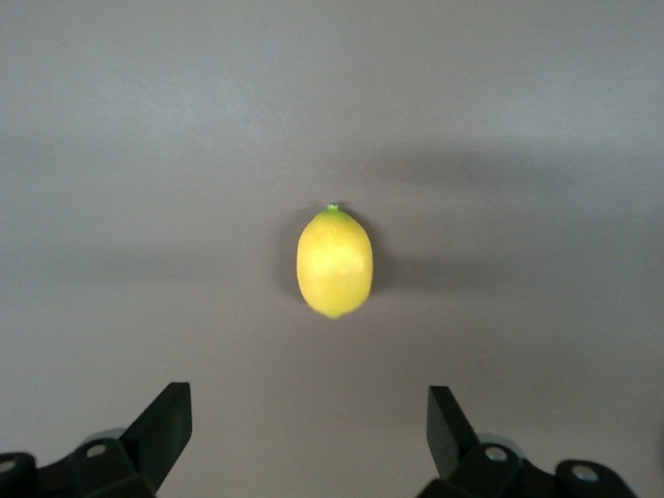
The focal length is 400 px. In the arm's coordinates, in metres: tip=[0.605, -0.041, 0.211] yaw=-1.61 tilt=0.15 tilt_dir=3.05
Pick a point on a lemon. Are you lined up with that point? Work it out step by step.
Lemon: at (335, 258)
Spot straight below the gripper: (323, 286)
Offset right in the image ~ 0.010 m
Offset up in the image ~ 0.022 m
Image right, in the arm's axes = (cos(yaw), sin(yaw)) = (cos(-1.61), sin(-1.61)) = (-0.039, -0.999)
Image up, in the arm's axes = (-sin(yaw), cos(yaw)) = (0.999, -0.039)
Move = offset right * image right + offset up * image up = 0.010 * (-0.039, -0.999) + 0.022 * (0.999, -0.039) = (0.022, -0.011) m
Target = tip + move = (0.605, -0.041) + (0.022, -0.011) = (0.627, -0.052) m
Length of the move = sqrt(0.022**2 + (-0.011)**2) = 0.025 m
Lined up (within 0.02 m)? 0.025 >= 0.02, so no
